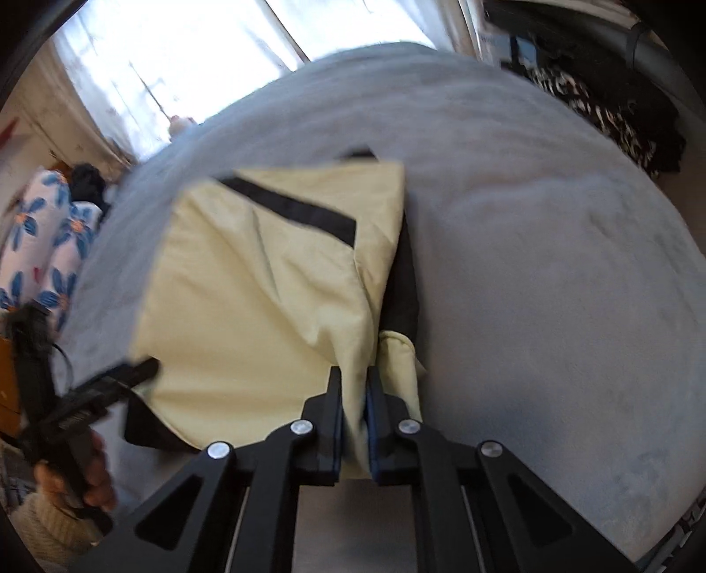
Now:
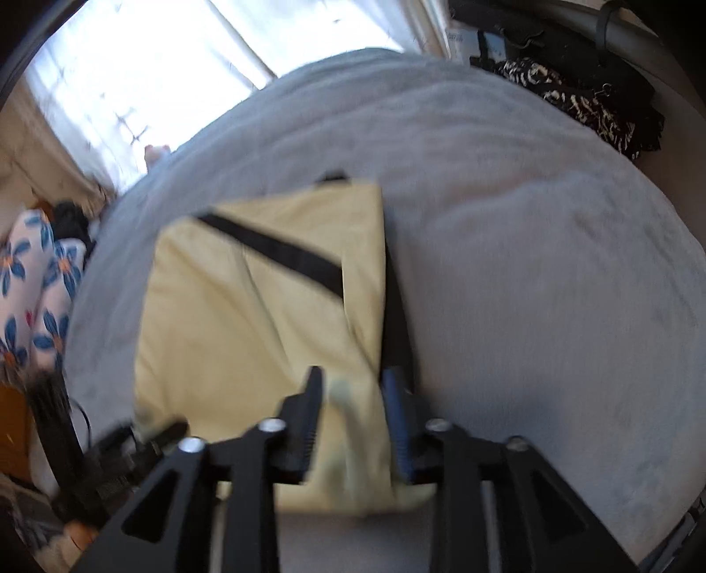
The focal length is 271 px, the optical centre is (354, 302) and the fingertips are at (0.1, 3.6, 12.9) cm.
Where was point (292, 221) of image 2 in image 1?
[314, 187]
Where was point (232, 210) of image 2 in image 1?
[255, 175]
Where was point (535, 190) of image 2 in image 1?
[553, 187]
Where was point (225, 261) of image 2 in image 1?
[243, 222]
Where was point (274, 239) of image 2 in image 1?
[292, 199]
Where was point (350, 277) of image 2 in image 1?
[363, 232]
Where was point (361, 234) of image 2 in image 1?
[380, 201]
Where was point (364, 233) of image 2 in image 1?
[383, 200]
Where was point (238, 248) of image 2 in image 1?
[258, 210]
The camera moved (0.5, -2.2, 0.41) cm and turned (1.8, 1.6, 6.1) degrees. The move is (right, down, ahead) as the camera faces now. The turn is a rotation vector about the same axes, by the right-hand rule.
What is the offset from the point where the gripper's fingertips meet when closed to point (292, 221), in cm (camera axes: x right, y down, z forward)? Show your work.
Match in image 1: (314, 187)
Lens distortion: too large to triangulate
Depth by eye ≈ 23.9 cm
Right of the camera ≈ -5.7 cm
Down from the camera ≈ -7.5 cm
Offset = (right, down, depth) - fingertips = (-5.7, -7.5, 23.9) - (0.1, 3.6, 12.9) = (-5.8, -11.1, 11.0) cm
Between the fingers? no
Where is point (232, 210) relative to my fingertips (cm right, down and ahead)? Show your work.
Match in image 1: (255, 175)
Lens distortion: too large to triangulate
Depth by eye ≈ 27.8 cm
Right of the camera ≈ -14.1 cm
Down from the camera ≈ -10.8 cm
Offset = (right, down, depth) - fingertips = (-14.1, -10.8, 27.8) - (0.1, 3.6, 12.9) = (-14.2, -14.4, 14.9) cm
Between the fingers? no
